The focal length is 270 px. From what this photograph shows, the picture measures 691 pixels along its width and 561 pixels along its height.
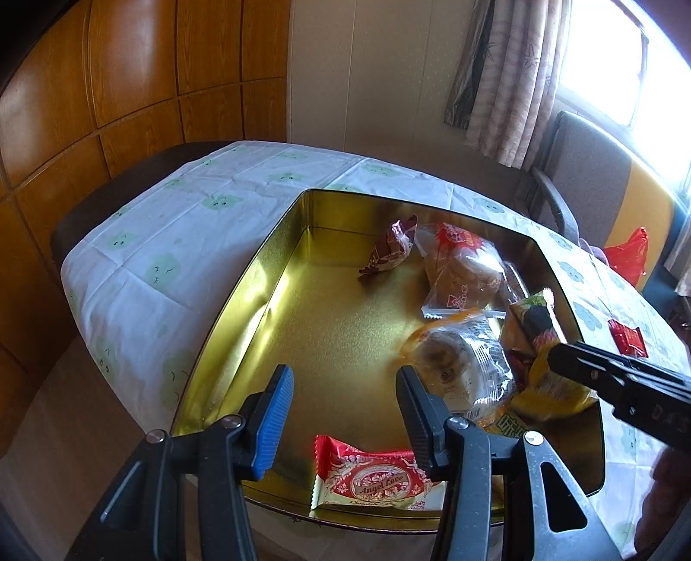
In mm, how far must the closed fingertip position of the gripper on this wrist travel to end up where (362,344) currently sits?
82

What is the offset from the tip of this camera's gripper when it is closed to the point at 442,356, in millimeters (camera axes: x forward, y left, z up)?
(29, -65, -1)

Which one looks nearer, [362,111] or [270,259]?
[270,259]

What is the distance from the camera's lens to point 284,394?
0.103 metres

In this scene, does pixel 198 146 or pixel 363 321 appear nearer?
pixel 363 321

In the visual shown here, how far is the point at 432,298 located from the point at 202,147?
28.88 inches

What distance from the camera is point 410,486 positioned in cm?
12.4

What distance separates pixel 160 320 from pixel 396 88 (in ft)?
4.732

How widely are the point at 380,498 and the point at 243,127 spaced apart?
62.01 inches

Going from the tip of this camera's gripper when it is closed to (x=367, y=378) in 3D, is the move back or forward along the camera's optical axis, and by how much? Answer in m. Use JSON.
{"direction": "forward", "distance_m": 0.061}

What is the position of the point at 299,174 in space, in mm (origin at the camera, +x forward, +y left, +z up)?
(416, 74, 217)

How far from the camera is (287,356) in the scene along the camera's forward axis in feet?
0.652

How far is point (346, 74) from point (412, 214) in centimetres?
139.3

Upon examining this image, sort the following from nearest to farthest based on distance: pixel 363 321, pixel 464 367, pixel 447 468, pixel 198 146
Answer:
pixel 447 468 < pixel 464 367 < pixel 363 321 < pixel 198 146

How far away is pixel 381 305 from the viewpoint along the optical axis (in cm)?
23.9

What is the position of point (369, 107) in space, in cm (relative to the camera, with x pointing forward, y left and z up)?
(115.4, -14.7, 104.7)

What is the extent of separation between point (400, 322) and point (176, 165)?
62.2 centimetres

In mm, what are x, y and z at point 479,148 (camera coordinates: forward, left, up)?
(870, -575, 639)

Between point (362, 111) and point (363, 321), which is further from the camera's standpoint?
point (362, 111)

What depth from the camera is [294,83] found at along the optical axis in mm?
1202

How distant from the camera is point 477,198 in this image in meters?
0.417

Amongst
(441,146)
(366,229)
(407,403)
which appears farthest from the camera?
(441,146)

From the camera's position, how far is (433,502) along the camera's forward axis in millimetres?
122

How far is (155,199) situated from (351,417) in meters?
0.480

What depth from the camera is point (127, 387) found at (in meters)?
0.167

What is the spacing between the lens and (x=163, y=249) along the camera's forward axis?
0.276 metres

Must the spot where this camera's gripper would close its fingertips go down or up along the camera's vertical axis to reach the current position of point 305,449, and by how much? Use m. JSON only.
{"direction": "down", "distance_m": 0.063}
